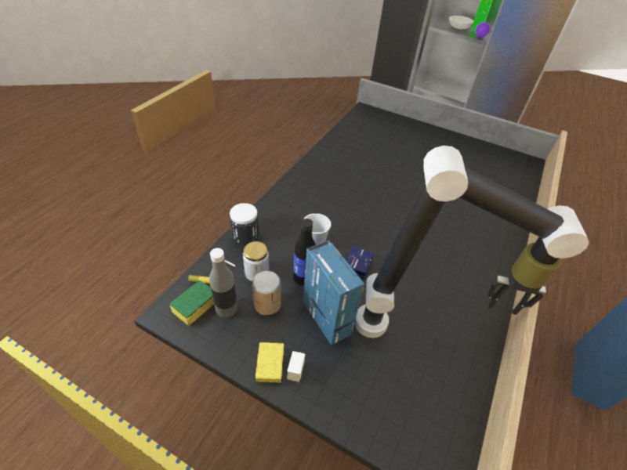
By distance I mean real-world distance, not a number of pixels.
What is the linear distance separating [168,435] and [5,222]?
5.269ft

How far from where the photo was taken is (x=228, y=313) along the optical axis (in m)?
1.056

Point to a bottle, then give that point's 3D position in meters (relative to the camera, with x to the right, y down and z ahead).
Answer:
(301,251), at (-0.033, 0.043, 1.053)

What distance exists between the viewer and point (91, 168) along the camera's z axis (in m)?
2.574

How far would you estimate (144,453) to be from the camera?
2.025 feet

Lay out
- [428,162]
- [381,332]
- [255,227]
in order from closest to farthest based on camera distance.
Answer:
[428,162]
[381,332]
[255,227]

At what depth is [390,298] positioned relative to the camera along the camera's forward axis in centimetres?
93.3

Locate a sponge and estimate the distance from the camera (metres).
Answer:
(270,363), 0.953 metres

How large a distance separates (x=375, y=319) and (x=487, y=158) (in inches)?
40.81

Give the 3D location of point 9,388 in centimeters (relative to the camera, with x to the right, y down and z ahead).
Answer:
(-122.2, 61.8, 157.6)

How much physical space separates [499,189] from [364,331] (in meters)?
0.515

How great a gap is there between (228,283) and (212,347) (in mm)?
178

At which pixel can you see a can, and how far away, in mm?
(266, 292), 1000 mm

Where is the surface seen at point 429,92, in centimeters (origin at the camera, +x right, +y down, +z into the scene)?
(65.4, -80.4, 220.7)

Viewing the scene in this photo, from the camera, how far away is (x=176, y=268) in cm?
204.6

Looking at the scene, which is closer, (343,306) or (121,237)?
(343,306)

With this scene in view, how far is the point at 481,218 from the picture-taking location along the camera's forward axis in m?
1.406

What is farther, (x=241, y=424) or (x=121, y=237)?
(x=121, y=237)

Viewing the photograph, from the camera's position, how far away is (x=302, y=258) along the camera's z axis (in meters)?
1.069

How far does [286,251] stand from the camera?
124.2cm
